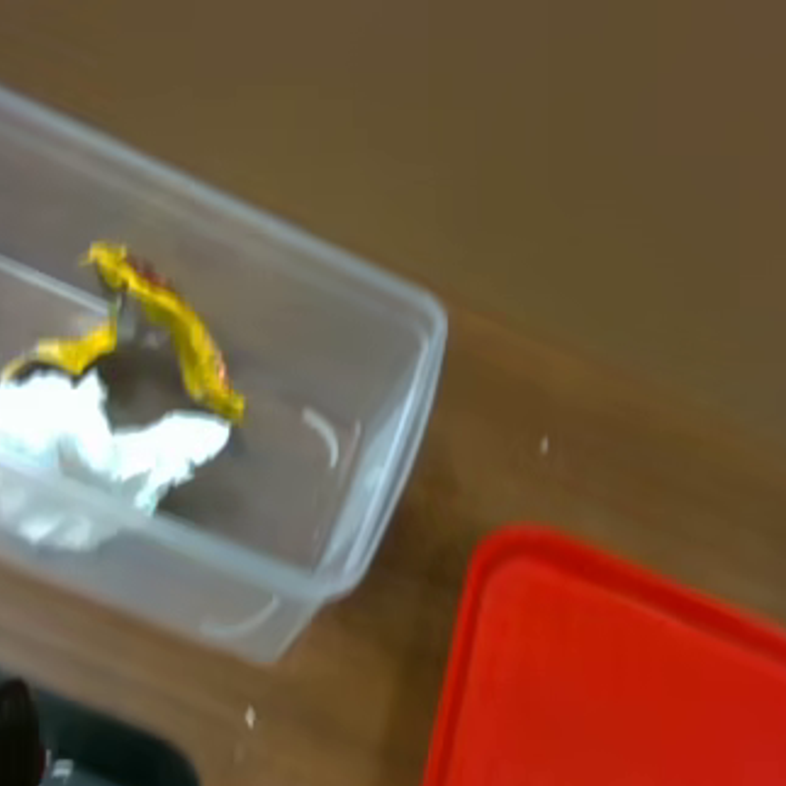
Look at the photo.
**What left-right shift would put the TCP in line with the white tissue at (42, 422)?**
About 16.5 centimetres left.

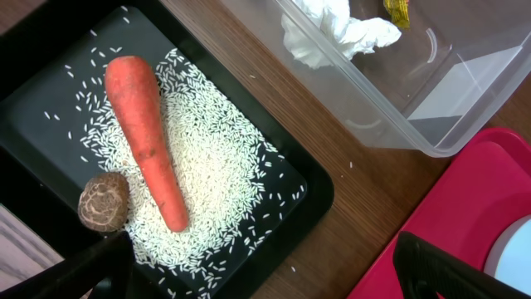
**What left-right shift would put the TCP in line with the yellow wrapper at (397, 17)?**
About 12.8 centimetres right.

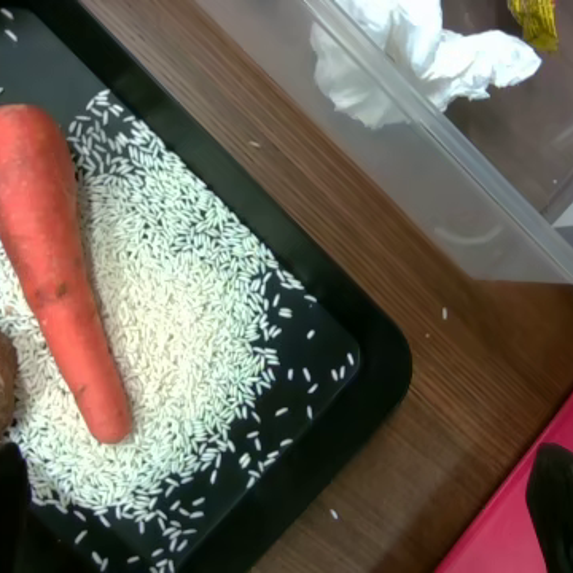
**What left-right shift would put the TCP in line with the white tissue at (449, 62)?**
About 7.7 centimetres right.

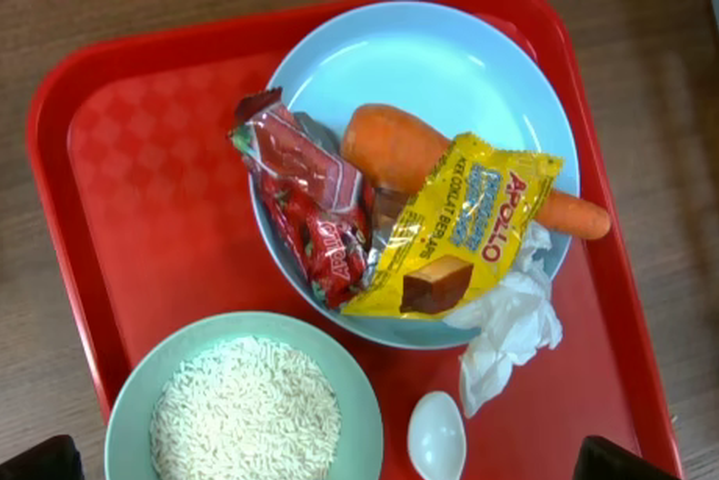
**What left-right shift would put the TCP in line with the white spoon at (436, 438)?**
About 5.7 centimetres right.

